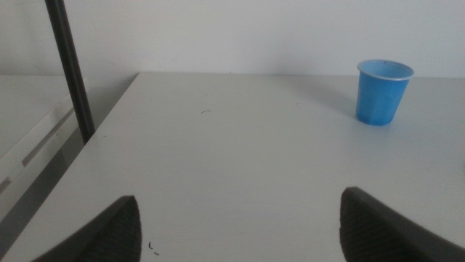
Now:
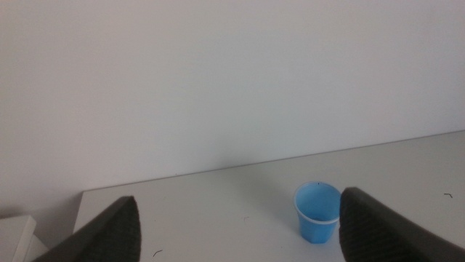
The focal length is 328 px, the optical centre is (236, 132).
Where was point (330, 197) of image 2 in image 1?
[397, 73]
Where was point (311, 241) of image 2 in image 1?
[368, 121]
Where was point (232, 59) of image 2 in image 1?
out of view
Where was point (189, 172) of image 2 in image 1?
[244, 71]
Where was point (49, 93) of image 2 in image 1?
out of view
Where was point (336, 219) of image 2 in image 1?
[405, 80]
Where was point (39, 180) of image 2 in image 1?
[104, 48]
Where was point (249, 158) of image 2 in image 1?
[306, 67]
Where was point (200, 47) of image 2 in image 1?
out of view
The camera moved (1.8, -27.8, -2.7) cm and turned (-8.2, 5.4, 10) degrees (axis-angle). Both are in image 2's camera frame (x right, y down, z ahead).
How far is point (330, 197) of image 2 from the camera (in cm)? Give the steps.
Match in image 1: (397, 73)
Lens distortion: small
With the camera's turn undone = (397, 73) rotated by (8.2, -5.4, -10) degrees = (350, 2)
Shift in y = 2 - 197 = -195 px
Pixels from centre = 2 - 132 = -130 px
Depth = (focal length * move down - pixels from centre * move ahead) / shift = (328 * (-27.8) - (-130) * (-2.7)) / (-195) = (-9118.4 - 351) / (-195) = -9469.4 / (-195) = 48.6 cm
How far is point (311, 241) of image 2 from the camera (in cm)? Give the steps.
Match in image 1: (368, 121)
Lens distortion: small
With the camera's turn undone = (368, 121) rotated by (8.2, -5.4, -10) degrees = (328, 55)
Shift in y = 55 - 241 = -186 px
Pixels from centre = 55 - 132 = -77 px
Depth = (focal length * move down - pixels from centre * move ahead) / shift = (328 * (-27.8) - (-77) * (-2.7)) / (-186) = (-9118.4 - 207.9) / (-186) = -9326.3 / (-186) = 50.1 cm
